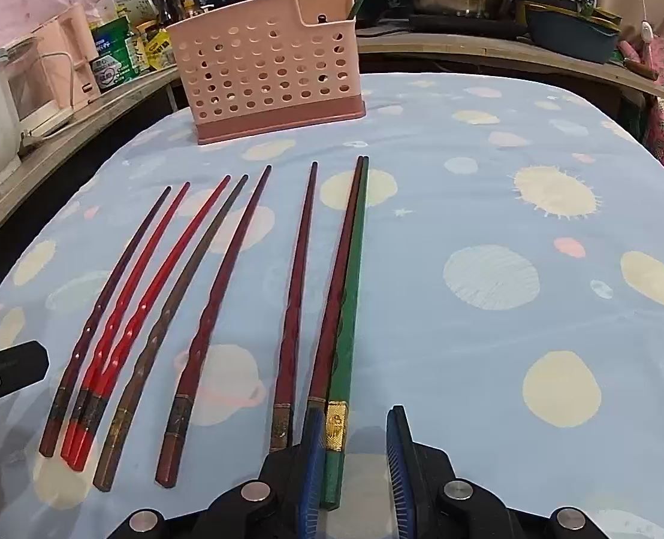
<question>Is point (223,505) at less than 12 cm from the camera?</question>
<answer>yes</answer>
<question>Which is closer to where the photo was taken from, point (159,394) or point (638,403)? Use a full sentence.</question>
<answer>Between point (638,403) and point (159,394), the nearer to the camera turns out to be point (638,403).</answer>
<question>What's the distance to point (564,116) from the camera position? (Unit: cm) Tell me briefly.</question>
<answer>Point (564,116) sits 34.1 cm from the camera.</answer>
<question>What is the distance between the camera and point (129,270)? (Unit: cm) Tell me briefly.</question>
<answer>The depth at point (129,270) is 22.9 cm.</answer>
<question>Which is farther out, point (295,415) or point (234,81)? Use a full sentence.</question>
<answer>Out of point (295,415) and point (234,81), the one further from the camera is point (234,81).</answer>
